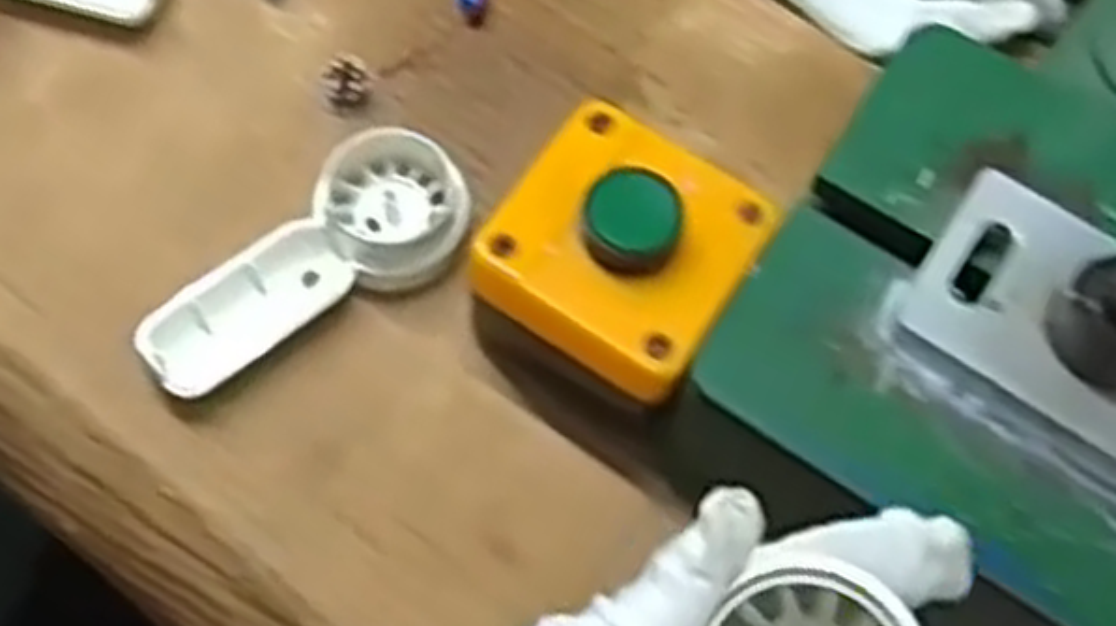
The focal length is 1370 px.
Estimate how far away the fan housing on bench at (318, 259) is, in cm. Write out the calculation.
Edges: (173, 398), (447, 153)
True size ≈ 11.4 cm
Size in the image = sqrt((447 - 173)^2 + (398 - 153)^2) = 368 px
Distance from the camera = focal length * true size / size in the image = 1370 * 11.4 / 368 = 42.4 cm
